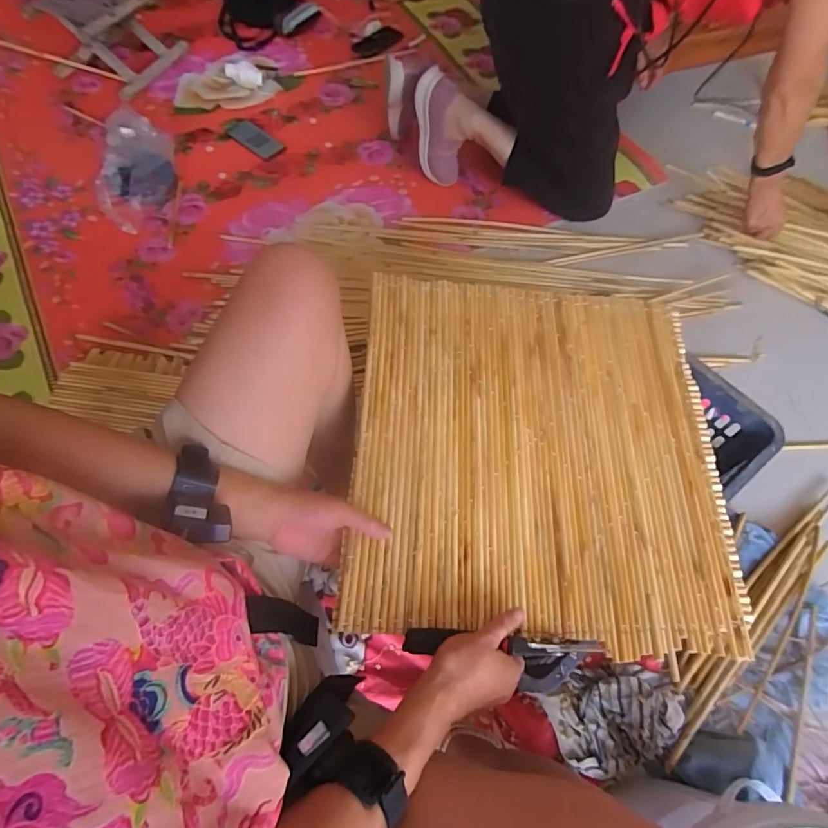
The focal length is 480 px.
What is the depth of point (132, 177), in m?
1.108
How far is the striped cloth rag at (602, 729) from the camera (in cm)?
71.7
